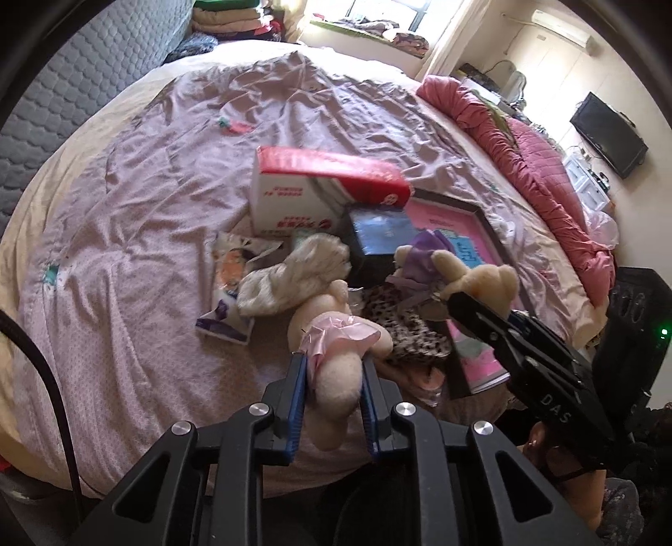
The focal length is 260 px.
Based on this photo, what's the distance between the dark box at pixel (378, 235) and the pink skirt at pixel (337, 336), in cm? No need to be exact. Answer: Around 16 cm.
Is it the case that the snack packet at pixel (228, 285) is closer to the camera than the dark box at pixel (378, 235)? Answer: Yes.
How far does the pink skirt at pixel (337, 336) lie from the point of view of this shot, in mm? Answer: Around 108 mm.
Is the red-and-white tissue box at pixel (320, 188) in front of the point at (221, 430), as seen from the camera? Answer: No.
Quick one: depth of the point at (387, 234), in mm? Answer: Around 250 mm.
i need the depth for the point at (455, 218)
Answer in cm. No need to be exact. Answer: Around 41 cm.
